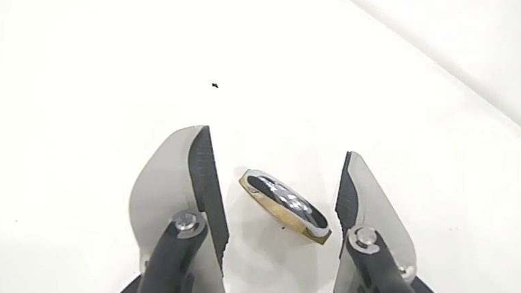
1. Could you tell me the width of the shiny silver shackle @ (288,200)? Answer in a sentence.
The shiny silver shackle @ (288,200) is roughly 1.4 cm across.
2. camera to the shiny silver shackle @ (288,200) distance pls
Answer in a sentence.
From the viewpoint of this photo, the shiny silver shackle @ (288,200) is 13.7 cm away.
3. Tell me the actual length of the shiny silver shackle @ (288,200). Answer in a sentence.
In the real world, the longest dimension of the shiny silver shackle @ (288,200) is about 4.6 cm.
